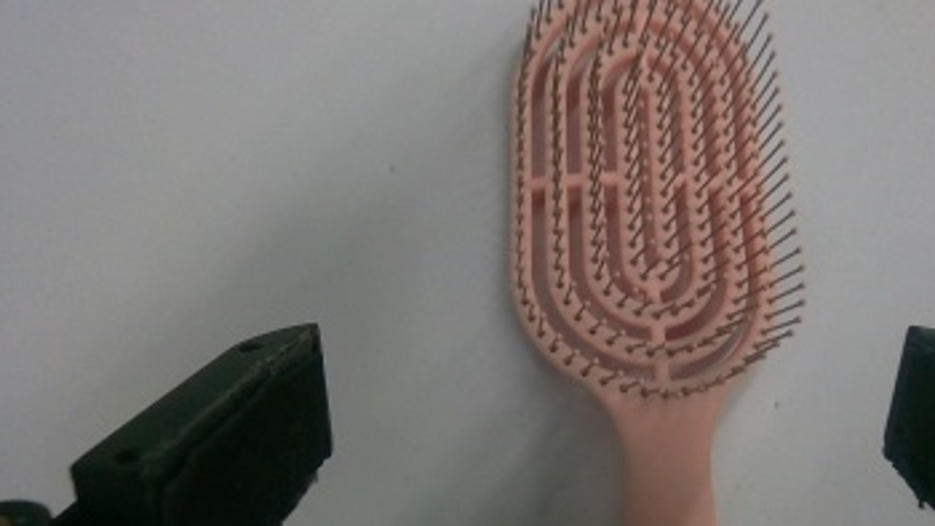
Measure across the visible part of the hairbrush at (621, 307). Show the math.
Real size ~ 8.2 cm
Edge pixels: (516, 307), (800, 307)
Apparent size = 800 - 516 = 284 px
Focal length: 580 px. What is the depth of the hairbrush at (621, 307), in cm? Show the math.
Depth = focal length * real size / apparent size = 580 * 8.2 / 284 = 16.7 cm
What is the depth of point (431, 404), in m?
0.158
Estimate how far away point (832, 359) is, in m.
0.166
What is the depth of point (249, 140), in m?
0.171
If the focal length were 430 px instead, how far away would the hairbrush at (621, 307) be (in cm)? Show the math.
Depth = focal length * real size / apparent size = 430 * 8.2 / 284 = 12.4 cm
